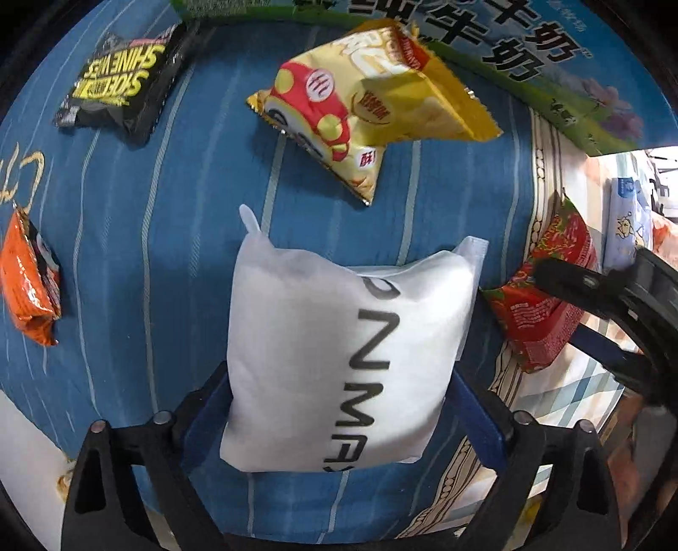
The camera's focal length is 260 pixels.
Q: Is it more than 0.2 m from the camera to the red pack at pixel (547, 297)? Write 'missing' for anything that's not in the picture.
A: no
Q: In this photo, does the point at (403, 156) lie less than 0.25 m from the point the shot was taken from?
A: yes
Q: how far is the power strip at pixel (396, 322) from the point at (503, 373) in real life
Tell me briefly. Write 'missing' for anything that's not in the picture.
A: missing
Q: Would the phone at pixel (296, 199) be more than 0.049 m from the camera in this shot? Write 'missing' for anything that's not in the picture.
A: missing
